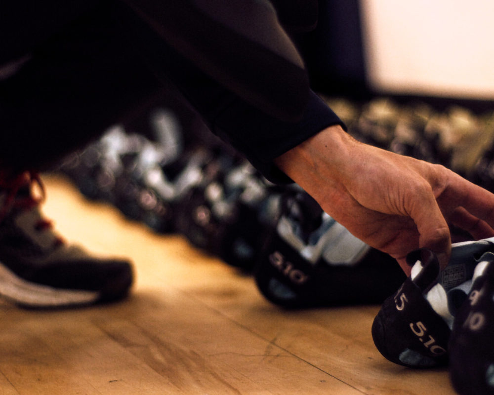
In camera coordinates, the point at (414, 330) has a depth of 51.7 cm.
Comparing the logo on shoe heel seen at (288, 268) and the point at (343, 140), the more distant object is the logo on shoe heel seen at (288, 268).
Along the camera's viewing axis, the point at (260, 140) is 55.8 cm out.
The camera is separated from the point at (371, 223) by 56.9 cm.
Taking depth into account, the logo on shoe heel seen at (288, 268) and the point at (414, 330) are 17.0 cm apart.
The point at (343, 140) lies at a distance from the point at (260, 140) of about 5.8 cm.
